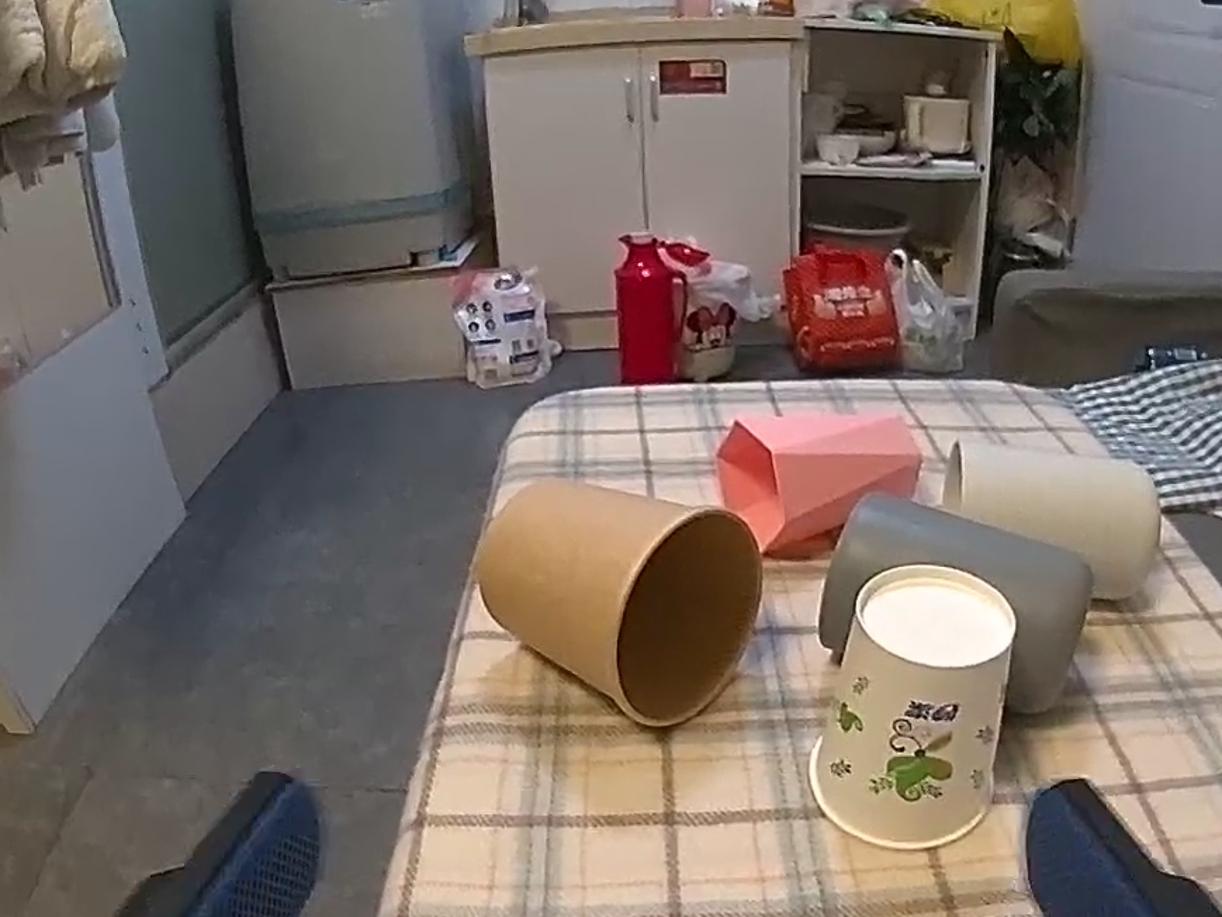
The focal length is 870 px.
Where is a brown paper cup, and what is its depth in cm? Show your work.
Pixel: (658, 639)
Endpoints: (513, 498), (740, 657)
Size in the image = √((740 − 513)² + (657 − 498)²) = 277 px
Real size ≈ 11.8 cm
Distance from the camera = focal length × real size / size in the image = 870 × 11.8 / 277 = 37.1 cm
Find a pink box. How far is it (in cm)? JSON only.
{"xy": [790, 473], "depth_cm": 41.8}
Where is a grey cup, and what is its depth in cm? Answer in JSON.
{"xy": [1049, 587], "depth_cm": 31.2}
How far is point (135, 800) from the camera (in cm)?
93.3
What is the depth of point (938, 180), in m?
2.056
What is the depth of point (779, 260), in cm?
199.7
